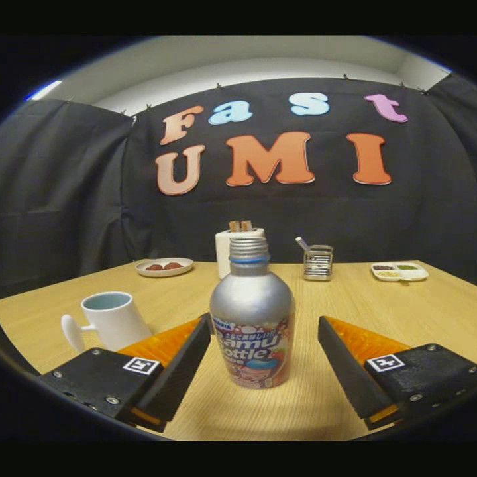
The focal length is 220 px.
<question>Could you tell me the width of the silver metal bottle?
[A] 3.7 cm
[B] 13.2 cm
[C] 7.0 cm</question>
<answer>C</answer>
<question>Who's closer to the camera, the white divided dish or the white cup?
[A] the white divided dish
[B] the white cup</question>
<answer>B</answer>
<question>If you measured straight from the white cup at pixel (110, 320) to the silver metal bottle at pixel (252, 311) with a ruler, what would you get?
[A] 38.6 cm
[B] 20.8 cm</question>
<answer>B</answer>
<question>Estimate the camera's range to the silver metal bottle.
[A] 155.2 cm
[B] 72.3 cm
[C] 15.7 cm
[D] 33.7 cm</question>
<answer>C</answer>
